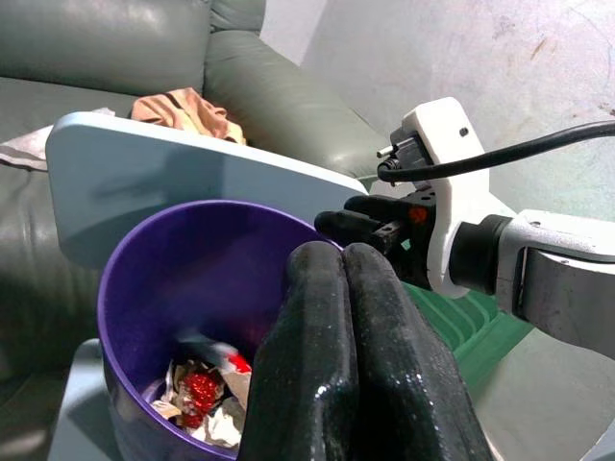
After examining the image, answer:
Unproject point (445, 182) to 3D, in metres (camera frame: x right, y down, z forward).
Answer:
(0.072, -0.025, 0.209)

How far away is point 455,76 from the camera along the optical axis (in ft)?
3.34

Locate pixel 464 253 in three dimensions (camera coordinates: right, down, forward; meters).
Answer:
(0.085, 0.013, 0.216)

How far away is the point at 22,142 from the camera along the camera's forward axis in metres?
0.60

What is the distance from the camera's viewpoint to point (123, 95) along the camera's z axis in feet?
2.81

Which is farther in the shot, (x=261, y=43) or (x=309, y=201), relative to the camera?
(x=261, y=43)

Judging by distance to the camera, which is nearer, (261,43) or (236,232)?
(236,232)

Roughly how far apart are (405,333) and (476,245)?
0.552ft

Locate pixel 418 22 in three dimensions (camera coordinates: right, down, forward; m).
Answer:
(0.302, -0.582, 1.092)

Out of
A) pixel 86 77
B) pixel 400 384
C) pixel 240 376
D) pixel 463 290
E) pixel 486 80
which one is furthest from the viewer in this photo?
pixel 486 80

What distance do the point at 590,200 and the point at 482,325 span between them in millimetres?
376

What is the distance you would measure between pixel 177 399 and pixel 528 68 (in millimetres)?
974

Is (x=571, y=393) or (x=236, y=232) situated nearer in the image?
(x=236, y=232)

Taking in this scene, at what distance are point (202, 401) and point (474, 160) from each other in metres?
0.48

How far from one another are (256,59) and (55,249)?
646 millimetres

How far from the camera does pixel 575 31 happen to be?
2.694ft

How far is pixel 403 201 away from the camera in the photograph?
247 mm

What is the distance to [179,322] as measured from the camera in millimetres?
514

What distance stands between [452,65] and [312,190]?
0.76m

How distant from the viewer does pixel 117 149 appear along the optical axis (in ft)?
1.27

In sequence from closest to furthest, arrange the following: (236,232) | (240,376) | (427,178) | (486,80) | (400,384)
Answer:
(400,384)
(427,178)
(236,232)
(240,376)
(486,80)

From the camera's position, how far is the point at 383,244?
22.4cm

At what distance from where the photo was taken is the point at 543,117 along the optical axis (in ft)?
2.85
